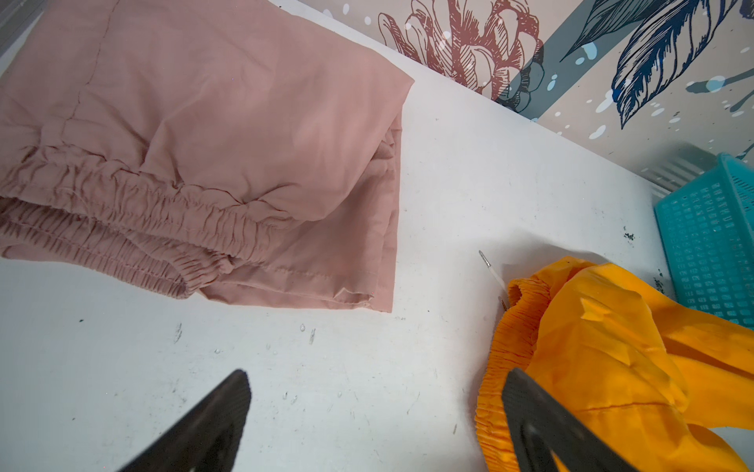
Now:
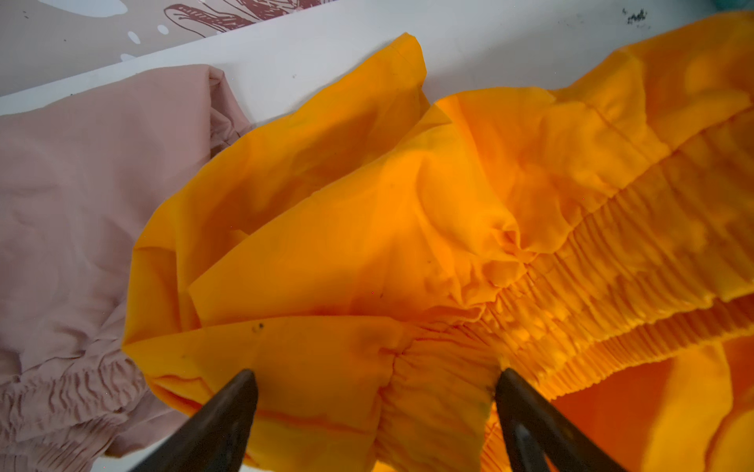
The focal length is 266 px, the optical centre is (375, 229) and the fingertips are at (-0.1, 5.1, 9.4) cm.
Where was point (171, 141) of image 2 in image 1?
[369, 110]
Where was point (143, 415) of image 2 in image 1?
[240, 278]
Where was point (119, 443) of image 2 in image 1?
[209, 288]
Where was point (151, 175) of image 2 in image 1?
[350, 117]
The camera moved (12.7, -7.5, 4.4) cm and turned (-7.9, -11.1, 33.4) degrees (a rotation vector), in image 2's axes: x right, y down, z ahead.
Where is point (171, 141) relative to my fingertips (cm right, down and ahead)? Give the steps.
Same point in image 1: (369, 110)
Lens distortion: small
Without the rotation = (369, 110) rotated by (7.9, 11.1, -33.4) degrees = (340, 77)
Disparity in x = 340 - 171 = 169 px
Pixels from centre = 340 - 375 = -35 px
Depth = (focal length × move right - pixels from centre × move ahead) / disparity = (266 × 12.7 - (-35) × 4.4) / 169 = (3378.2 - (-154)) / 169 = 3532.2 / 169 = 20.9 cm
Right of the camera ≈ -16.1 cm
Down from the camera ≈ -6.5 cm
Offset = (right, down, depth) - fingertips = (-16.1, -6.5, 20.9) - (-0.1, 5.1, 9.4) = (-16.0, -11.6, 11.5) cm
Between the fingers? no
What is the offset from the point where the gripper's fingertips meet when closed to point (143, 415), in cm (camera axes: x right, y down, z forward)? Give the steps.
Same point in image 1: (240, 278)
Lens distortion: small
Without the rotation = (240, 278) rotated by (7.9, 11.1, -33.4) degrees = (334, 287)
Disparity in x = 334 - 143 = 191 px
Pixels from centre = 334 - 375 = -41 px
Depth = (focal length × move right - pixels from centre × move ahead) / disparity = (266 × 12.7 - (-41) × 4.4) / 191 = (3378.2 - (-180.4)) / 191 = 3558.6 / 191 = 18.6 cm
Right of the camera ≈ -16.3 cm
Down from the camera ≈ 12.2 cm
Offset = (right, down, depth) - fingertips = (-16.3, 12.2, 18.6) - (-0.1, 5.1, 9.4) = (-16.2, 7.1, 9.2) cm
Between the fingers? no
